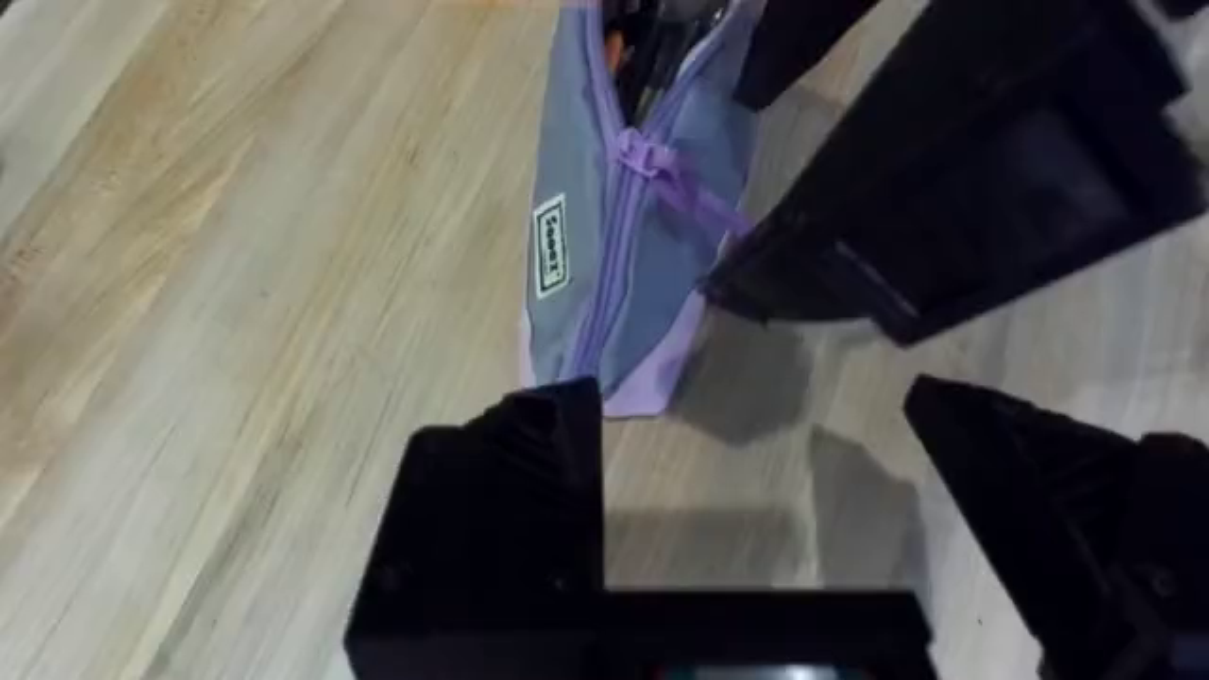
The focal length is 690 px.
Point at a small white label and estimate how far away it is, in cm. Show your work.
Position in the image: (552, 267)
Edges: (549, 201), (553, 292)
Span in the image = sqrt((553 - 549)^2 + (292 - 201)^2) = 91 px
Actual span ≈ 3.7 cm
Distance = focal length * actual span / span in the image = 690 * 3.7 / 91 = 28.1 cm
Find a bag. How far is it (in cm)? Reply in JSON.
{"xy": [635, 220], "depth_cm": 24.5}
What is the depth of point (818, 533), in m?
0.299
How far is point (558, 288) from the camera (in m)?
0.270
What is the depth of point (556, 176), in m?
0.273
